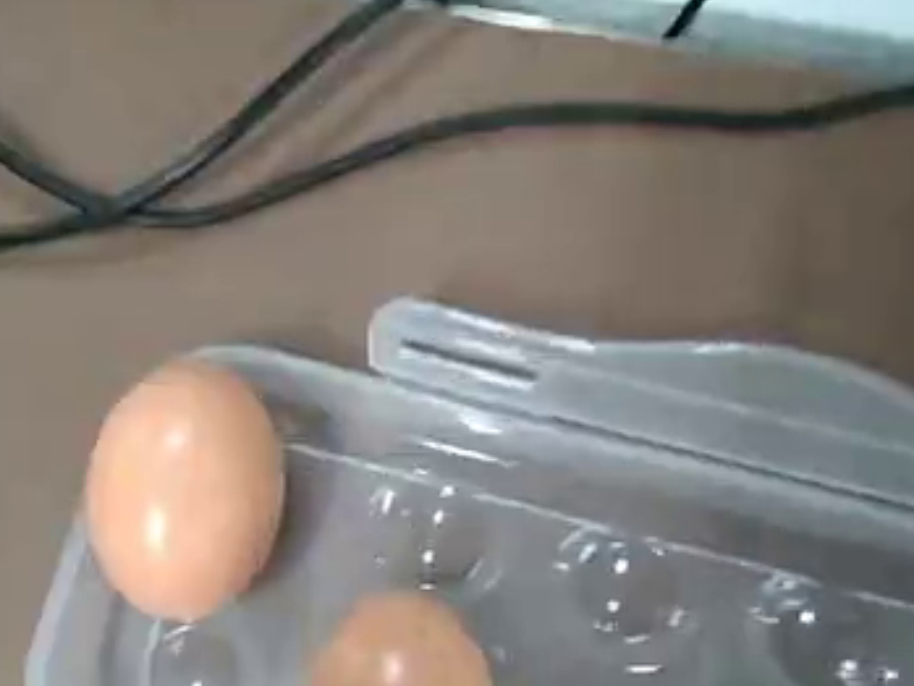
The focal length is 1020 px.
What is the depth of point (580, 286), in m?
0.258
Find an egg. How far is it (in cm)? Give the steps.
Position in the image: (187, 456)
Opposite edges: (159, 616), (210, 365)
Apparent span = √((210 - 159)² + (616 - 365)²) = 256 px
Actual span ≈ 5.7 cm
Distance = focal length · actual span / apparent span = 1020 · 5.7 / 256 = 22.7 cm
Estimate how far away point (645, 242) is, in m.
0.258
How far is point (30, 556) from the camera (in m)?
0.256
